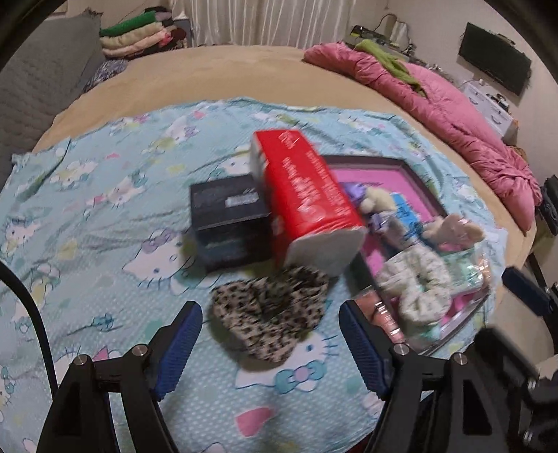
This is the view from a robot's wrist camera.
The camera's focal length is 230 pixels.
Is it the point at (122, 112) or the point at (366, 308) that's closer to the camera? The point at (366, 308) is closer to the camera.
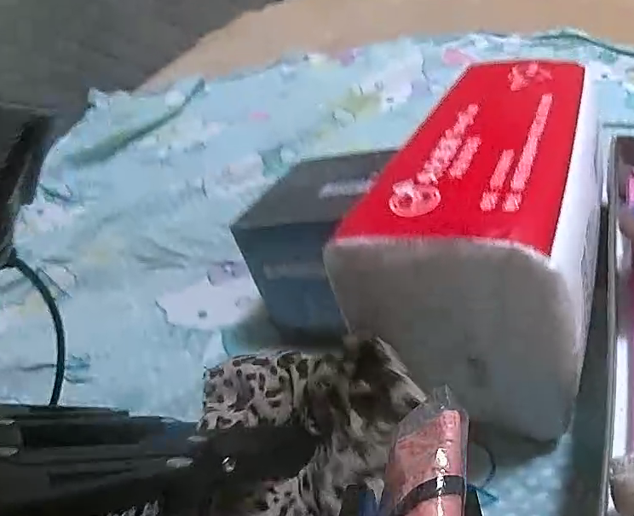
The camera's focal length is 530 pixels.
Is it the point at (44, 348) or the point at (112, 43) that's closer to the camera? The point at (44, 348) is closer to the camera.
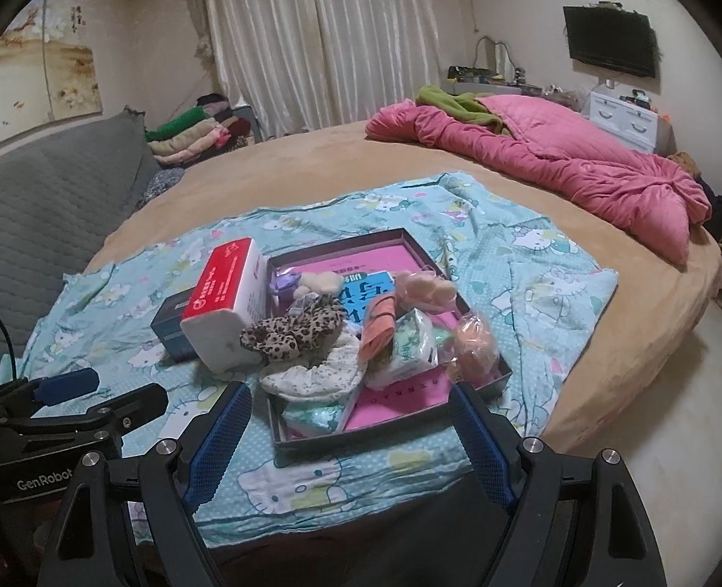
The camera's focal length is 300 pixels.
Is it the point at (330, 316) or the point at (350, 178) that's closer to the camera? The point at (330, 316) is closer to the camera.
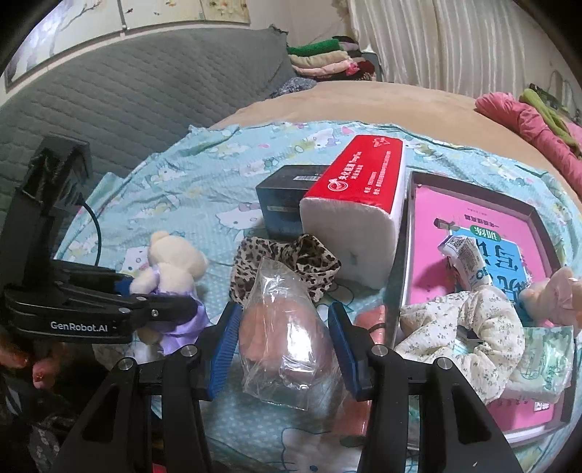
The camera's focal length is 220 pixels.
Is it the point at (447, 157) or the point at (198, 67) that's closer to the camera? The point at (447, 157) is closer to the camera.
